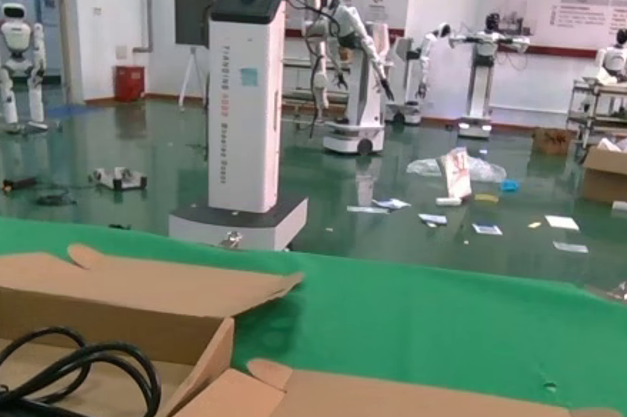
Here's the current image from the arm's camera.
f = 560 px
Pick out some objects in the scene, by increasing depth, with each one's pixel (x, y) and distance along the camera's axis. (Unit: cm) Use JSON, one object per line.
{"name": "white plastic bag", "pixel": [480, 170], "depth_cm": 496.6}
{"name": "white robot", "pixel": [476, 122], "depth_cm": 658.8}
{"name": "white robot", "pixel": [409, 112], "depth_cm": 682.7}
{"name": "red box", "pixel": [129, 80], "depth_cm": 684.5}

